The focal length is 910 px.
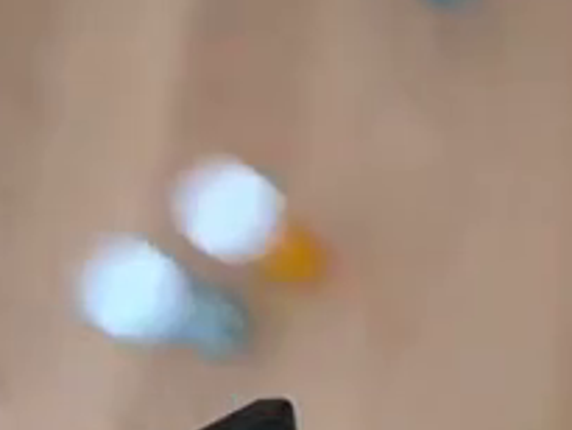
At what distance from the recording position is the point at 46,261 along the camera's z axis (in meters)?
0.340

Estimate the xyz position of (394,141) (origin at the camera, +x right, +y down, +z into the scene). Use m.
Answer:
(0.038, -0.025, 0.313)

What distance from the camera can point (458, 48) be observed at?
314 mm

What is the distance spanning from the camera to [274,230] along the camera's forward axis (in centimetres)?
25.4

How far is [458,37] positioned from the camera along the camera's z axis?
0.315m

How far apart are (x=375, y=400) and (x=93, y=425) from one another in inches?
3.75

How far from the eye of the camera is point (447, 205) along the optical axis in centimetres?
30.2

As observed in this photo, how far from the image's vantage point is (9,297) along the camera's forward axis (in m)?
0.341

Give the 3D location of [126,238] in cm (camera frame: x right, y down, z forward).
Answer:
(-5.2, 0.9, 33.3)

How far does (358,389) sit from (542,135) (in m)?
0.105

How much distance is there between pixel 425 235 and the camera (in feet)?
0.989

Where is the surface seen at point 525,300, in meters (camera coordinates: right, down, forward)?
(0.078, 0.027, 0.286)

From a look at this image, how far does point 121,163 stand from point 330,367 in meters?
0.105

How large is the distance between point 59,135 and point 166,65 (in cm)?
4.5

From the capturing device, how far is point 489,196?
0.978ft

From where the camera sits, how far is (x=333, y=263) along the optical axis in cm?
30.9
